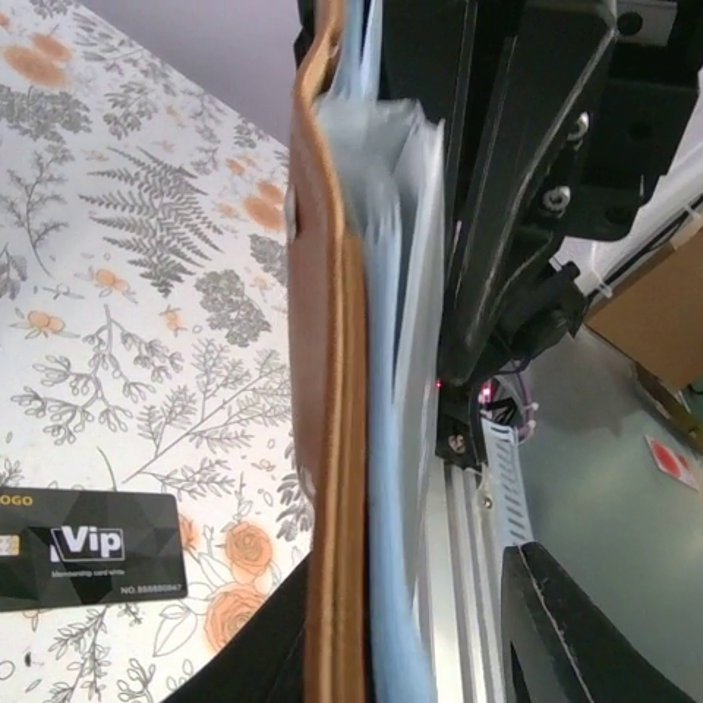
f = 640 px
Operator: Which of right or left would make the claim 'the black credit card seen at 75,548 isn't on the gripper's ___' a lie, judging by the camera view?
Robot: left
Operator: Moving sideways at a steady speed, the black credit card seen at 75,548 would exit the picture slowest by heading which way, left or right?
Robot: right
